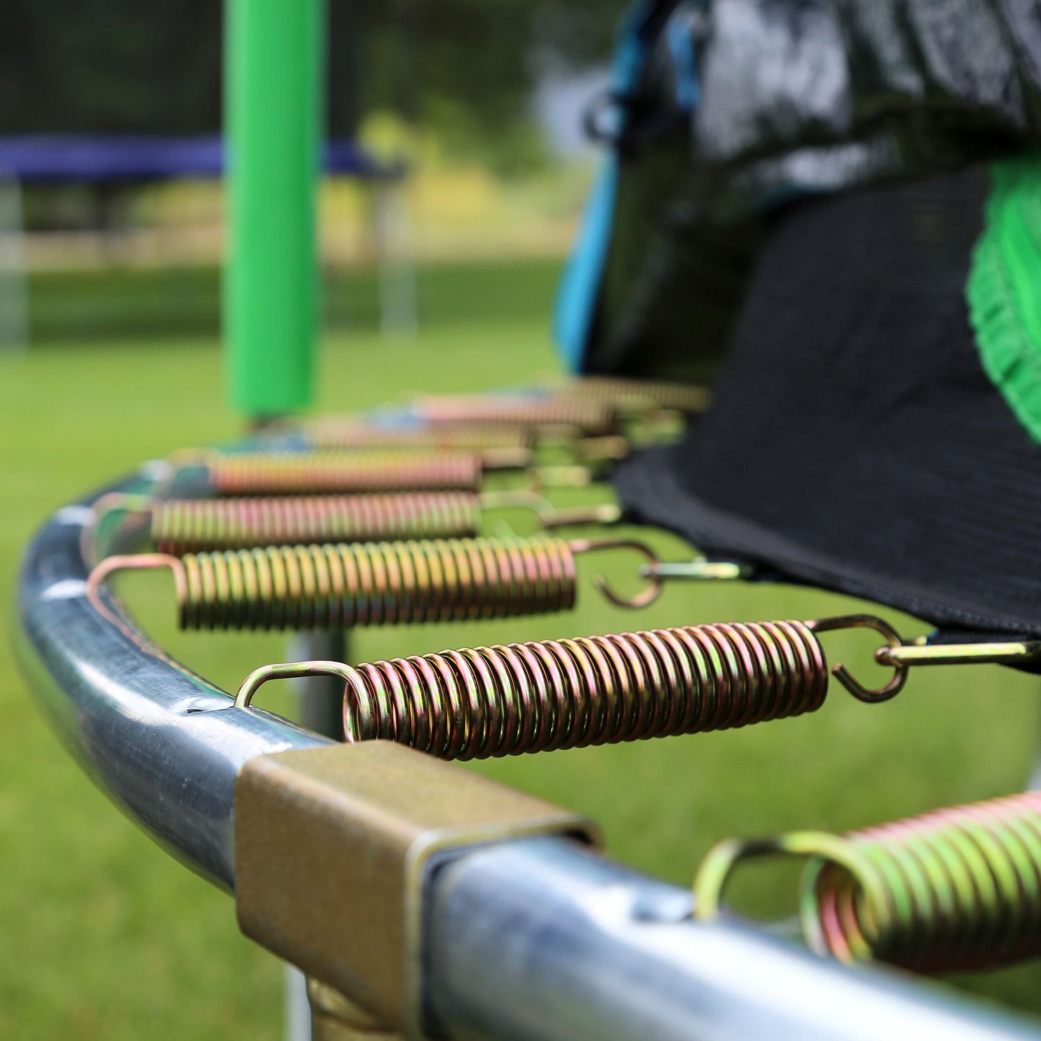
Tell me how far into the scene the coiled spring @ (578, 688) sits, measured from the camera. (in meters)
0.472
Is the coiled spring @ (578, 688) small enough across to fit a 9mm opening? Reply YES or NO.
NO
